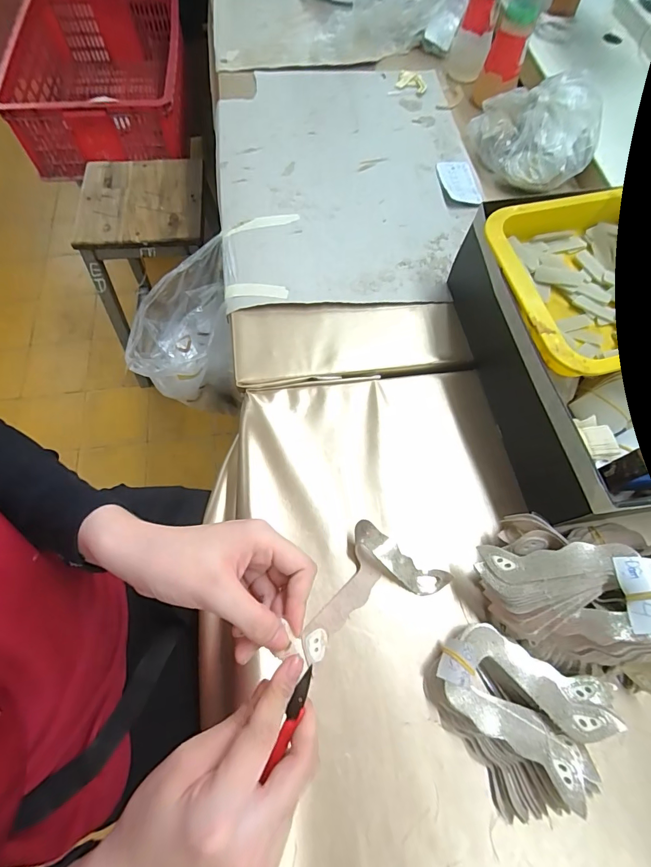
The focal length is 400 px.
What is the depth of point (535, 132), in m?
0.526
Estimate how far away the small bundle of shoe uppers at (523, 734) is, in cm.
31.8
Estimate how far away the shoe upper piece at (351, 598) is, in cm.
36.5
